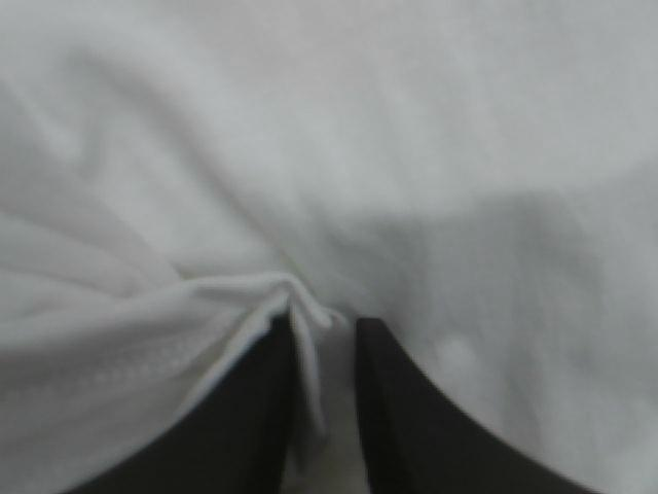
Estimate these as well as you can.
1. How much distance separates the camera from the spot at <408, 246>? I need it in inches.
Around 4.6 inches.
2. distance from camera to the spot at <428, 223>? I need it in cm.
11.5 centimeters from the camera.
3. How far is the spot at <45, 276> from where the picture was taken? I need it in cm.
I'd estimate 11.5 centimeters.
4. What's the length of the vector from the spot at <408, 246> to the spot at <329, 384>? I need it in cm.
Looks like 4.0 centimeters.
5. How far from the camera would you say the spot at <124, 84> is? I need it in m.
I'd say 0.107 meters.
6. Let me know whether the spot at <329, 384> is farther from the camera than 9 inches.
no
